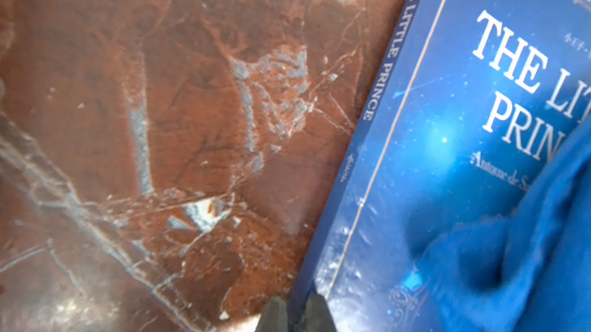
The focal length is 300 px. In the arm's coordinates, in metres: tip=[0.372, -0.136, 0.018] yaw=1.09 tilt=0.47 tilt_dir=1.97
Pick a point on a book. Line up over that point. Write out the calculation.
Book: pixel (542, 24)
Going straight down, the gripper lands at: (291, 299)
Gap right in the image ≈ 0.096 m
Gap up in the image ≈ 0.088 m
Image right, in the arm's axes = (cos(yaw), sin(yaw)) = (cos(1.09), sin(1.09)) = (0.462, 0.887)
Image up, in the arm's axes = (-sin(yaw), cos(yaw)) = (-0.887, 0.462)
Move = gap right · image right + gap up · image up = 0.096 · (0.462, 0.887) + 0.088 · (-0.887, 0.462) = (-0.034, 0.126) m
Goal = tip + move = (0.372, -0.136) + (-0.034, 0.126) = (0.338, -0.010) m
Distance to move = √((-0.034)² + 0.126²) = 0.131 m
Lined up before the move (within 0.02 m)? 0.131 ≥ 0.02, so no
